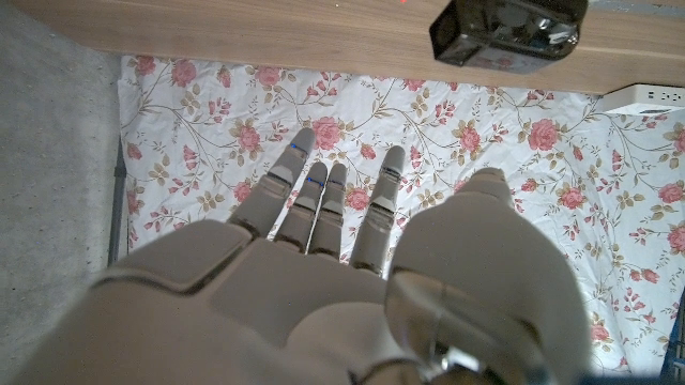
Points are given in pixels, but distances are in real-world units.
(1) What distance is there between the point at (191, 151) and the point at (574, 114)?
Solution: Best guess: 101.5 cm.
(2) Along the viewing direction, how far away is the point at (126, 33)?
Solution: Roughly 48.8 cm.
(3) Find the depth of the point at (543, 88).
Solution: Roughly 62.6 cm.
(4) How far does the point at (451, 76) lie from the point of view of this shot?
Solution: The camera is 58.9 cm from the point at (451, 76).
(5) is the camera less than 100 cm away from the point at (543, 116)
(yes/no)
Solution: yes
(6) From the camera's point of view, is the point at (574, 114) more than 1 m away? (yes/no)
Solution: no
